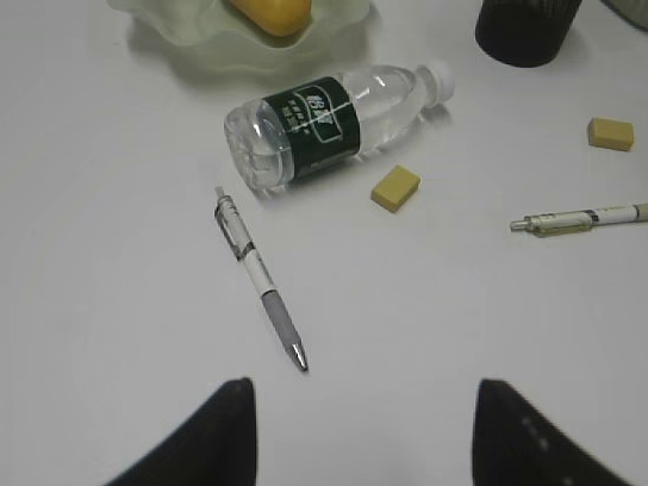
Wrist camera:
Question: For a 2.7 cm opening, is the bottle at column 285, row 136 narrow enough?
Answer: no

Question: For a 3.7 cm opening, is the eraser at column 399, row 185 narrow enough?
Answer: yes

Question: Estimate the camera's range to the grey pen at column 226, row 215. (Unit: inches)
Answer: approx. 15.6 in

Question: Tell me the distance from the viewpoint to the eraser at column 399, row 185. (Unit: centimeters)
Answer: approx. 42.0 cm

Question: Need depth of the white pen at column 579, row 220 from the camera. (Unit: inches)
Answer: approx. 16.5 in

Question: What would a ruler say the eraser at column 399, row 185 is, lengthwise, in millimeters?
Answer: approx. 33 mm

